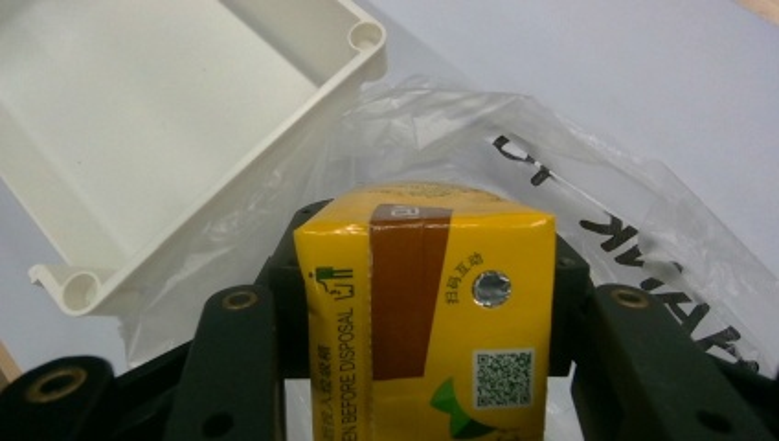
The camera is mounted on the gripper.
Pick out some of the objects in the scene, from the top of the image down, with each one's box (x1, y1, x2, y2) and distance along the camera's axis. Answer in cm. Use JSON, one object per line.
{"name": "white plastic tray", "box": [0, 0, 384, 316], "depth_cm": 28.4}
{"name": "clear plastic bag", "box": [123, 79, 779, 377], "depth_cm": 17.4}

